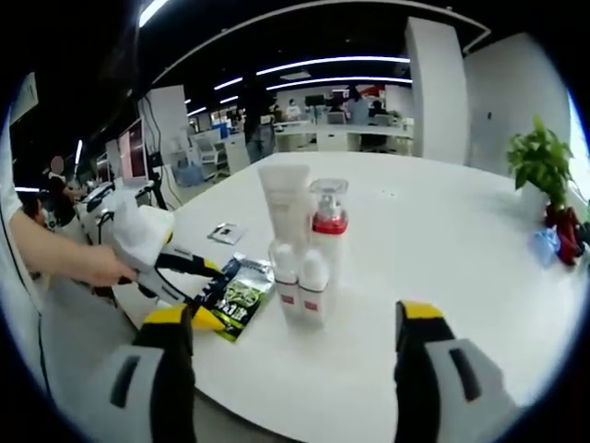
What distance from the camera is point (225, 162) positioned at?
341.3 cm

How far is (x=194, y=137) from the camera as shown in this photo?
3195 millimetres

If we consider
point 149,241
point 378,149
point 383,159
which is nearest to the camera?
point 149,241

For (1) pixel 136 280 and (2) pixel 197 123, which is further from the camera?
(2) pixel 197 123

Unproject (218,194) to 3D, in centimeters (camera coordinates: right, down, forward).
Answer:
(-28.9, -10.1, 69.8)

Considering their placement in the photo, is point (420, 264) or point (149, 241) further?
point (420, 264)

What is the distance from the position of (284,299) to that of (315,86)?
5.701 metres

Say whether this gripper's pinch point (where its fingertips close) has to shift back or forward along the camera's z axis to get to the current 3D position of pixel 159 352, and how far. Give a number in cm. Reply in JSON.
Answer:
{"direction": "back", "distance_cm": 7.5}

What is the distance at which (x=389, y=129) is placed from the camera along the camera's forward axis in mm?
2344

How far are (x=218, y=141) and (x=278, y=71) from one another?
9.251 ft

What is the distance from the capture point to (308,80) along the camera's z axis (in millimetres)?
4332

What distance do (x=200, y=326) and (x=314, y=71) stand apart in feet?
18.817

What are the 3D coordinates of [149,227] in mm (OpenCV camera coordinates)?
(-154, 7, 166)

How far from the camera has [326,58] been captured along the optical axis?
3.276 metres

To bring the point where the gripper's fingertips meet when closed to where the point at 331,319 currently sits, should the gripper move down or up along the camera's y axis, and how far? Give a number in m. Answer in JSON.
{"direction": "down", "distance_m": 0.076}

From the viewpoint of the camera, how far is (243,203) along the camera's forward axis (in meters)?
0.584

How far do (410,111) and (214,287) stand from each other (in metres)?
5.754

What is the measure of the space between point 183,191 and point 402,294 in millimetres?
3661

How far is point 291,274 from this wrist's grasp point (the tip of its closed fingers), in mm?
64

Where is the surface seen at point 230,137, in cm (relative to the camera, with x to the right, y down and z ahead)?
(-109.1, -144.2, 303.2)

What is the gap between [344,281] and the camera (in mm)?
286

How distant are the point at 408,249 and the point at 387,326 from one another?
0.563 feet

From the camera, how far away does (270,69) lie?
3.777 m

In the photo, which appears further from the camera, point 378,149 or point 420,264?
point 378,149

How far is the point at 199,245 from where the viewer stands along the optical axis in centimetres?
41.4

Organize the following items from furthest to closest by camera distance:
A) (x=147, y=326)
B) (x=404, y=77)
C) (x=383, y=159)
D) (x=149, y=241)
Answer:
(x=404, y=77), (x=383, y=159), (x=149, y=241), (x=147, y=326)

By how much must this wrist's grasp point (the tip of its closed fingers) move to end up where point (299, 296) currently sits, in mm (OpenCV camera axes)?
(-5, 27, 72)
